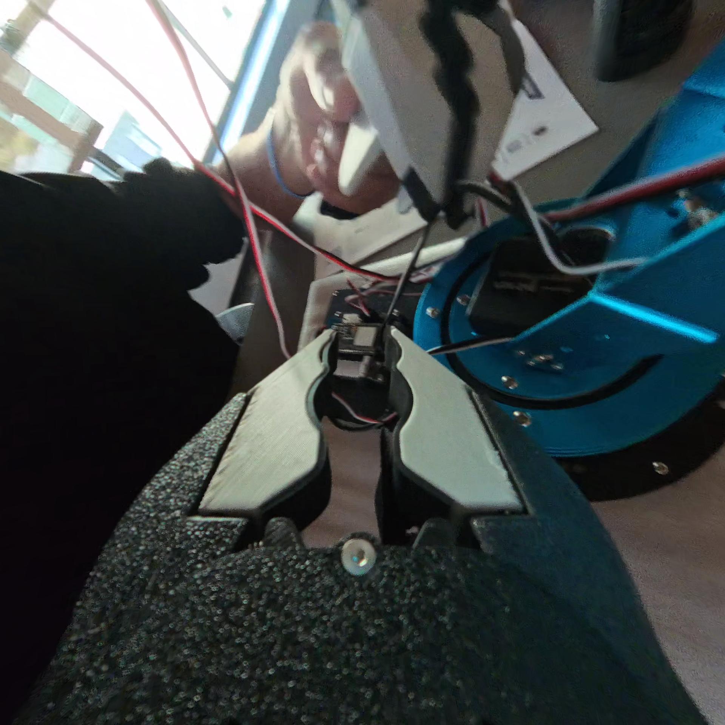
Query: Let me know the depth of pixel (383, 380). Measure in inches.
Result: 9.4 in.
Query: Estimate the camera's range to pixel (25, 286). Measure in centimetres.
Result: Pixel (25, 286) sits about 26.0 cm away.
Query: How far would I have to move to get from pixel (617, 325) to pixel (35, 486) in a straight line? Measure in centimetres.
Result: That's roughly 37.8 cm.
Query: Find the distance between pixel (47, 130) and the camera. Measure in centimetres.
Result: It's 133.9 cm away.
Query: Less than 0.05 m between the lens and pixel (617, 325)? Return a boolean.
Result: False
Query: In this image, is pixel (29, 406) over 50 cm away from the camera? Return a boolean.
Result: False
